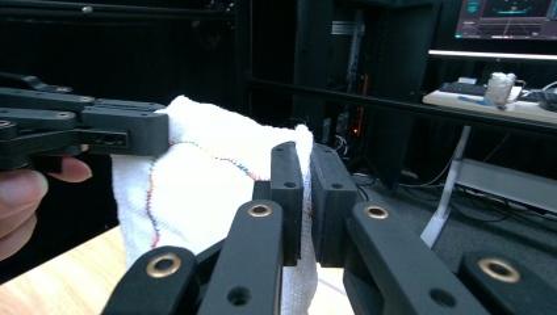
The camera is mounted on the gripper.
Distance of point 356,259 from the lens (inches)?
2.8 in

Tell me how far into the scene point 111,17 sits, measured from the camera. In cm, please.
100.4 cm

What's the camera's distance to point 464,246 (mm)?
1412 mm

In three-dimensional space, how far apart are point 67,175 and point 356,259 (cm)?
18.3 cm

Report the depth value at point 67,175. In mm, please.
176 mm

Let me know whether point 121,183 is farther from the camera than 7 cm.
Yes

